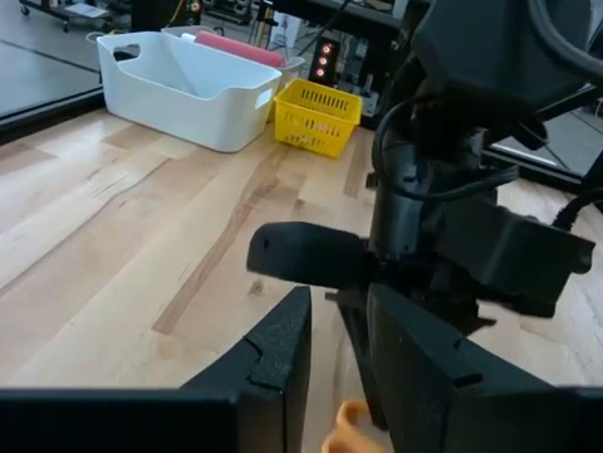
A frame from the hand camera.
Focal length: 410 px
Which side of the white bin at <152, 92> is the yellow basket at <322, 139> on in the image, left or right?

Right

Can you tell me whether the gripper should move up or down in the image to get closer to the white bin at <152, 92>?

Up

